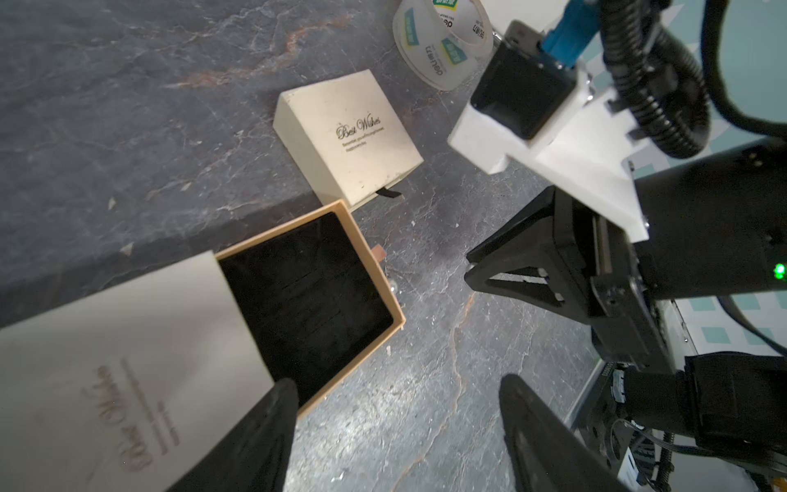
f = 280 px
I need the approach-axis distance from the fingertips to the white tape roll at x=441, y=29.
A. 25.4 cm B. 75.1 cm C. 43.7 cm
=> A
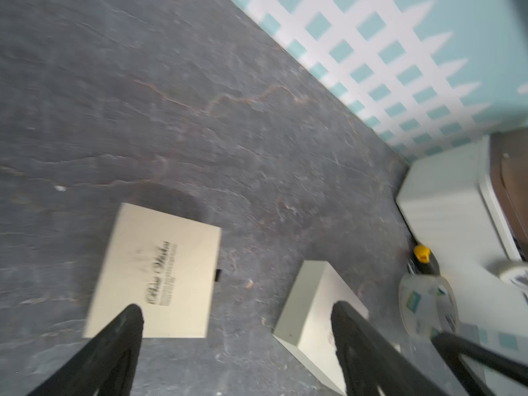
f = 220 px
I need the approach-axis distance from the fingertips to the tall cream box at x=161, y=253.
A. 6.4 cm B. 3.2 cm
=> A
